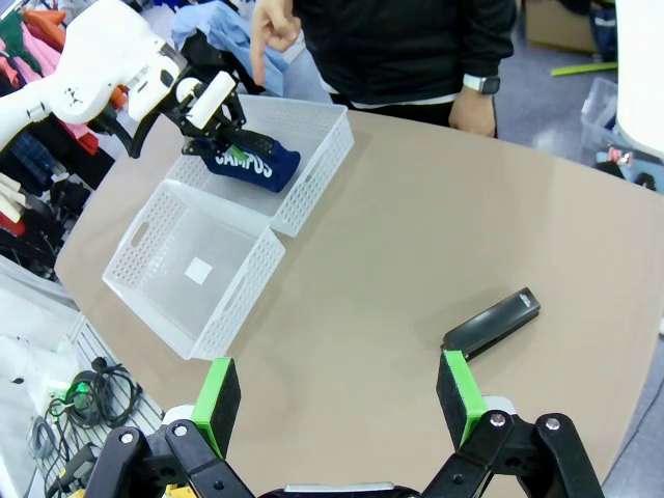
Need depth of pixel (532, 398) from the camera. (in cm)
35.2 cm

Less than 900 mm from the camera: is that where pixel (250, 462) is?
yes

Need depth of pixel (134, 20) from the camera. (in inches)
14.8 in

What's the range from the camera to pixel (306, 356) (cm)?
47.2 cm

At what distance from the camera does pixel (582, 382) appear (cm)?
33.6 cm

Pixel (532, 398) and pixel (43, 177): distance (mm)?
2076 mm

